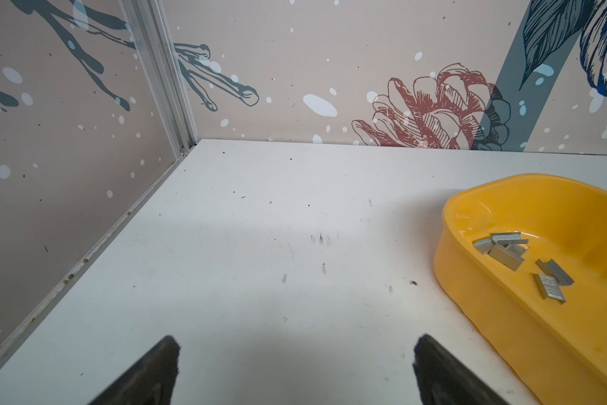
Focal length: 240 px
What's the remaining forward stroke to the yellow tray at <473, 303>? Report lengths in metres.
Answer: About 0.069m
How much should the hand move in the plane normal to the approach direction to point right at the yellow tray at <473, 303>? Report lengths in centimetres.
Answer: Right: 13.6cm, down: 5.3cm
